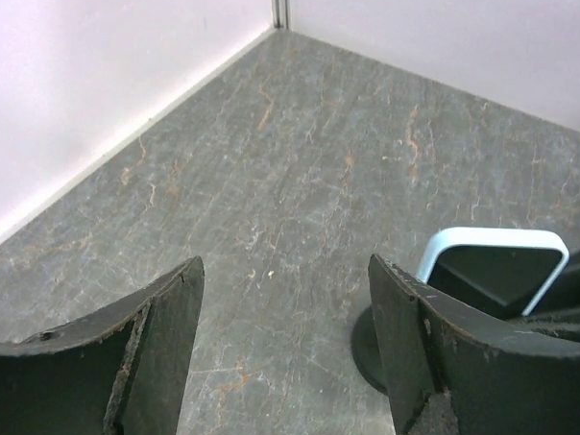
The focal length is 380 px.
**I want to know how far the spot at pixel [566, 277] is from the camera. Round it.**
25 cm

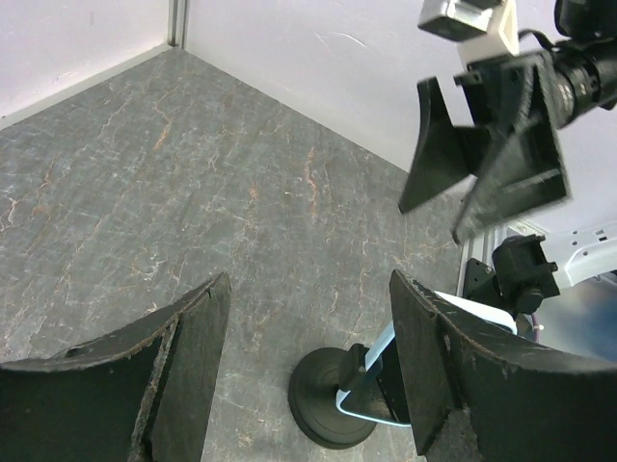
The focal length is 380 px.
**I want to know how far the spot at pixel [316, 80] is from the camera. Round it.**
78 cm

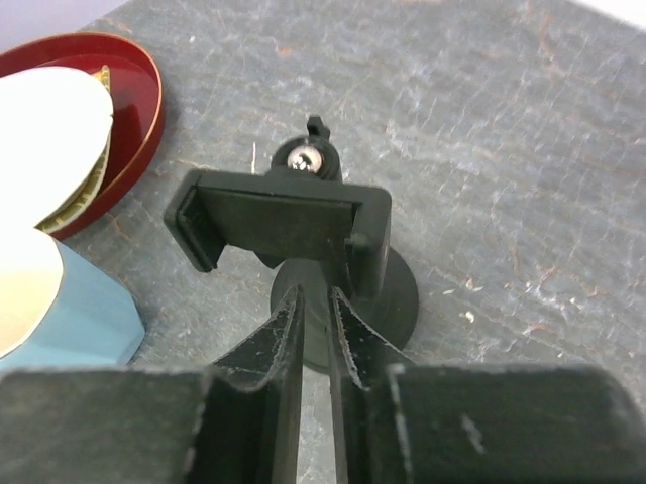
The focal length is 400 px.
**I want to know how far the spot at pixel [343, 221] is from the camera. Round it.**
13 cm

